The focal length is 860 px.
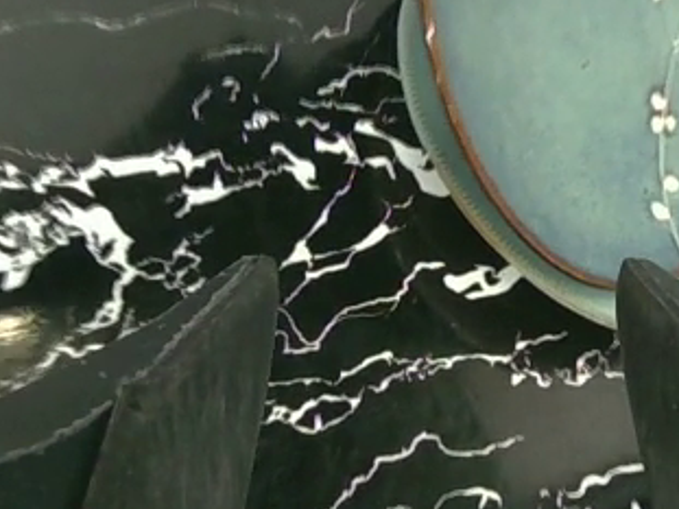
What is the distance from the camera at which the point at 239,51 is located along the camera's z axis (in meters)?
0.35

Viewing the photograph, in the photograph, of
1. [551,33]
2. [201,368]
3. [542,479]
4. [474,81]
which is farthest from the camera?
[542,479]

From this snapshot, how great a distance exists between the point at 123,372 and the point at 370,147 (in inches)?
10.49

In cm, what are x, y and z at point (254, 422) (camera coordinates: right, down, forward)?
(-1.3, 2.6, 14.1)

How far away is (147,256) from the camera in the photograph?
321 mm

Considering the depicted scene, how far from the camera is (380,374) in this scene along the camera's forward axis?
0.33 metres

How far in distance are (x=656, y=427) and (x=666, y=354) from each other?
0.01m

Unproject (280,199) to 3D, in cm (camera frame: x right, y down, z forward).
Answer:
(-2.2, -2.2, 34.1)

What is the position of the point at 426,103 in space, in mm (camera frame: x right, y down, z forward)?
(32, -55, 310)

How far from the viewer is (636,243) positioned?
31.5 centimetres

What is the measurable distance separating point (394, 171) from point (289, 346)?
0.09 m

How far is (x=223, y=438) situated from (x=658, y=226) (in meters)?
0.25

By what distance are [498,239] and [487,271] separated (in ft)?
0.16

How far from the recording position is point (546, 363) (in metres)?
0.35

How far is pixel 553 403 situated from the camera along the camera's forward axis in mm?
350

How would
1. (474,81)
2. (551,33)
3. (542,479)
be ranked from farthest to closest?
(542,479) > (551,33) > (474,81)

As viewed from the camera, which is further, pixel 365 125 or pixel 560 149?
pixel 365 125

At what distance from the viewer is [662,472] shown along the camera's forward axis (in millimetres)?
118

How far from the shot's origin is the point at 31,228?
313mm

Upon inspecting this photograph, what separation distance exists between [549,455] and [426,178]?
12.3 centimetres

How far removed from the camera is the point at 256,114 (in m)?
0.35

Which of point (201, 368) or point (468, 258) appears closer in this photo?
point (201, 368)

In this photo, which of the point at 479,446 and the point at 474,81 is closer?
the point at 474,81
